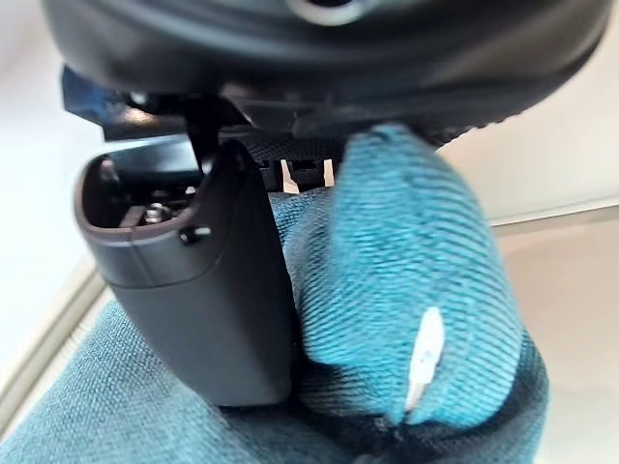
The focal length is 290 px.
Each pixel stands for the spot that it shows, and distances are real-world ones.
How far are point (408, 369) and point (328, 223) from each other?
0.116 feet

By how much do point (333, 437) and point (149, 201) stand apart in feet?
0.215

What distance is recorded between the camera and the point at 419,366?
6.1 cm

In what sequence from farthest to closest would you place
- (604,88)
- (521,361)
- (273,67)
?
(604,88)
(521,361)
(273,67)

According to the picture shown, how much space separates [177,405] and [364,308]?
0.054m

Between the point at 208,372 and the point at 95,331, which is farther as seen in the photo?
the point at 95,331

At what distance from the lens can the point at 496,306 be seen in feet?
0.202

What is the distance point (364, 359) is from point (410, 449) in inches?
0.96

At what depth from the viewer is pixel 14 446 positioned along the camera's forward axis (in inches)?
3.12

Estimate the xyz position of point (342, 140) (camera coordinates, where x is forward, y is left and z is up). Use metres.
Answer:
(0.067, -0.006, 0.022)

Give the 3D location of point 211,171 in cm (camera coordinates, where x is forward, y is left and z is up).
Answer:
(5.1, 1.8, 1.1)

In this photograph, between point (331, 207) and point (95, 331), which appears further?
point (95, 331)

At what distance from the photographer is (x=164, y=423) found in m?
0.073

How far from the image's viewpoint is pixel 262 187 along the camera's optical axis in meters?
0.062

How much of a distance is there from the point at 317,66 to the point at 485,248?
0.162 ft

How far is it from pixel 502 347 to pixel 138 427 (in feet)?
0.295

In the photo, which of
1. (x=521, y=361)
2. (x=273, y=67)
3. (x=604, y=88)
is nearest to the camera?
(x=273, y=67)

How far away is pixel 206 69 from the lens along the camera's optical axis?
48 mm

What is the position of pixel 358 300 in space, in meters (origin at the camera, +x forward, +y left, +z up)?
(0.061, -0.009, -0.013)

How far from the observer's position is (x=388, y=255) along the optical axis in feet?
0.193

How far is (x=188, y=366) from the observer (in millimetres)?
62

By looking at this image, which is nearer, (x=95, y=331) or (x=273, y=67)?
(x=273, y=67)

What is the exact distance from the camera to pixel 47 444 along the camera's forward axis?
75mm
